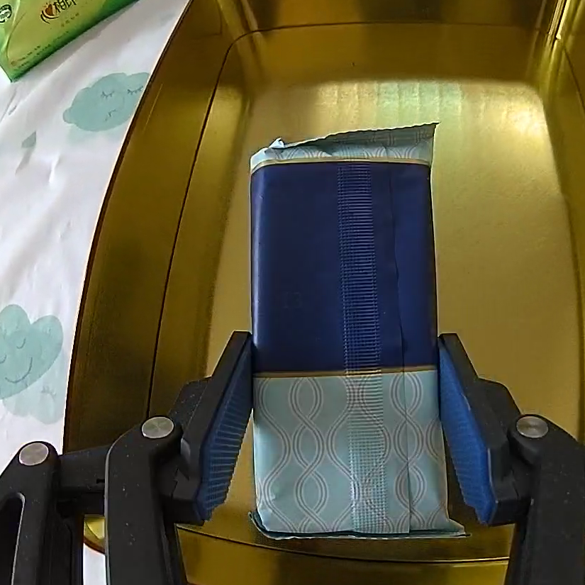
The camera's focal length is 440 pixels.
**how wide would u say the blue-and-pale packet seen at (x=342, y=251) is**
Just about 0.048 metres.

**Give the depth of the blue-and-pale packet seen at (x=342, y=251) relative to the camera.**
It's roughly 0.117 metres from the lens.

